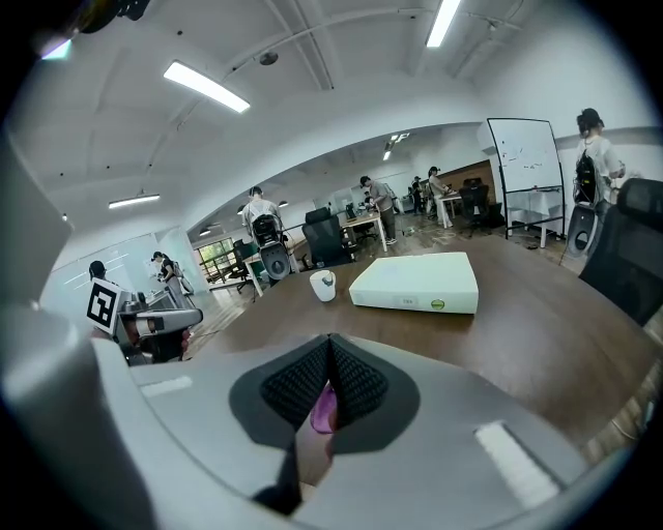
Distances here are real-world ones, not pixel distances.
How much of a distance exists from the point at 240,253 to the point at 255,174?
6.075ft

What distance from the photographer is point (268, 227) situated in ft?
5.77

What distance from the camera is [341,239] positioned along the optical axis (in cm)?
209.1

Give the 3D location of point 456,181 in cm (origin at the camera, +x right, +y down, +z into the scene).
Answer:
(332.6, -205.6, 330.6)

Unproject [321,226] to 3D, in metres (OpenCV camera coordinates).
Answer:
(-0.148, -0.429, 2.072)

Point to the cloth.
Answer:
[323, 409]

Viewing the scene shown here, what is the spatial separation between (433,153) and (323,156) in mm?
3421

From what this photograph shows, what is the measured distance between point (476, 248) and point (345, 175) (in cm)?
554.5

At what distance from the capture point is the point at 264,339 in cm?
42.5

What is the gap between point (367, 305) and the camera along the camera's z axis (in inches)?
16.96

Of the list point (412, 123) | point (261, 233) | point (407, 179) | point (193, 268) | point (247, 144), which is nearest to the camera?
point (261, 233)

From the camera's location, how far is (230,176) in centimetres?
298.5

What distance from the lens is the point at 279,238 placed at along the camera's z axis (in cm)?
184.1

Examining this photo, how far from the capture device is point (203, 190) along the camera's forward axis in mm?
3195

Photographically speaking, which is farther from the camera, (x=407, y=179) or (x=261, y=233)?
(x=407, y=179)

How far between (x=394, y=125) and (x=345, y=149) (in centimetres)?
98.2

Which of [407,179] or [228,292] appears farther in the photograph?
[407,179]

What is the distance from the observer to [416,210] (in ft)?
16.24
